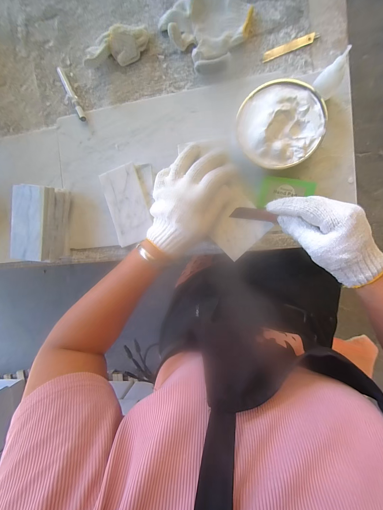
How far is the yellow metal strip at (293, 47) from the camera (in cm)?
39.0
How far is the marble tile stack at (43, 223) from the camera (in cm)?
45.5
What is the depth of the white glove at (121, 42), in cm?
42.2
